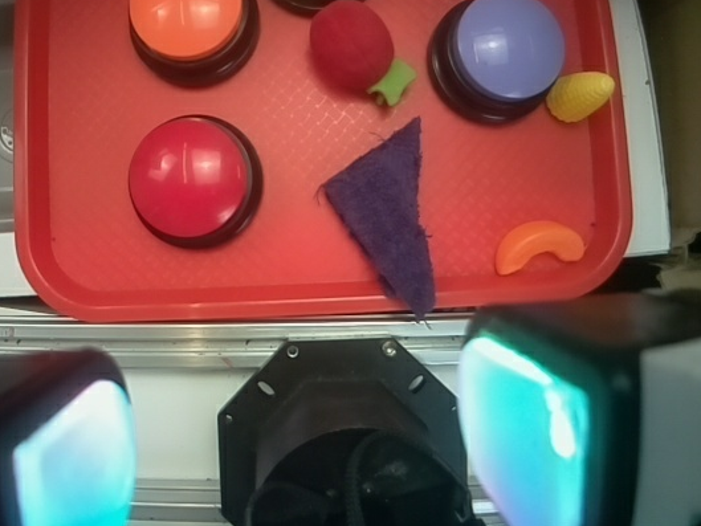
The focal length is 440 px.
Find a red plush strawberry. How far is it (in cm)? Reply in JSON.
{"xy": [351, 44], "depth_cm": 25.8}
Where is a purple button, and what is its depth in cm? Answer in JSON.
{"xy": [505, 51], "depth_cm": 26.2}
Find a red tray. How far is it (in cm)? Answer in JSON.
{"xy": [58, 273], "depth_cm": 28.6}
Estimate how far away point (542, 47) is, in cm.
26.3
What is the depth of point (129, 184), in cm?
26.9
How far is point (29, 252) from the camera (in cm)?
27.7
